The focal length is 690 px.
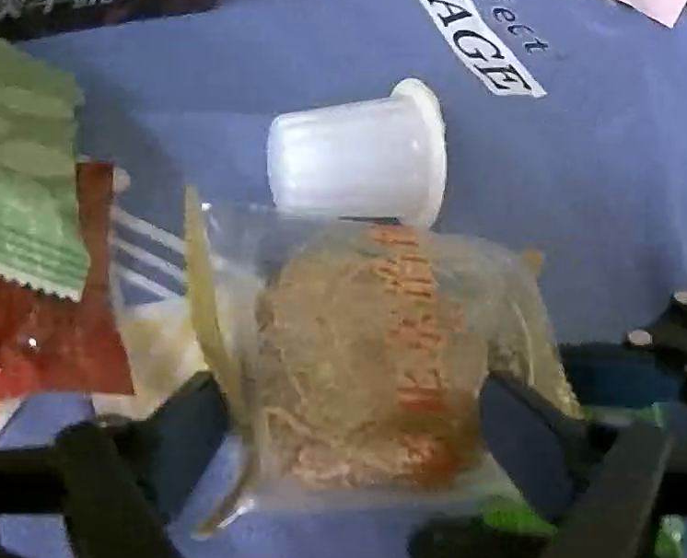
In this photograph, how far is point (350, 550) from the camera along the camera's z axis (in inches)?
6.11

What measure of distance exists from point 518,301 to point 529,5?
0.243 metres

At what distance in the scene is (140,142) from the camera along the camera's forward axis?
7.43 inches

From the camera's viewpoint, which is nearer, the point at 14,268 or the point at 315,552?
the point at 14,268

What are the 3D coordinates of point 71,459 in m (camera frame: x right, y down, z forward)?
(-0.037, 0.025, 0.087)

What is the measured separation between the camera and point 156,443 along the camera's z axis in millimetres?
103

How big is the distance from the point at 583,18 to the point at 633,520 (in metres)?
0.360

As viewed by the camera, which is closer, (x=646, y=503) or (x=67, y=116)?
(x=646, y=503)

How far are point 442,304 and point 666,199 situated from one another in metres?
0.191

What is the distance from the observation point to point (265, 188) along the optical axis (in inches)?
7.87

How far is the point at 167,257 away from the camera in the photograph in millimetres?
174

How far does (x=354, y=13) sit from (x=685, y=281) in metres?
0.186

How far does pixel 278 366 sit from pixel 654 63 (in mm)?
347

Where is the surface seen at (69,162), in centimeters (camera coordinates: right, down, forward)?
(-6.1, -2.5, 14.2)

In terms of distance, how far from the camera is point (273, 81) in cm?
23.1

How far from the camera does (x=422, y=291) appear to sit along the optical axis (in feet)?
0.523

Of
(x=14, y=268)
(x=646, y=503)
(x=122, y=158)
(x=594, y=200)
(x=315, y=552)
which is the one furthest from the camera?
(x=594, y=200)

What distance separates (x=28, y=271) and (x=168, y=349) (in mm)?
44

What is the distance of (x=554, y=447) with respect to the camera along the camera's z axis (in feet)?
0.341

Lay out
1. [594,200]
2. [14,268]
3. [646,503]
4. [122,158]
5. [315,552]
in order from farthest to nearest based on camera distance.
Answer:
1. [594,200]
2. [122,158]
3. [315,552]
4. [14,268]
5. [646,503]

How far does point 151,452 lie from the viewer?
10.0 cm

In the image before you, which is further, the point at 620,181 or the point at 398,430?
the point at 620,181

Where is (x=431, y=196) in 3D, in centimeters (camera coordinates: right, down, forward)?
(2.5, -2.3, 19.3)
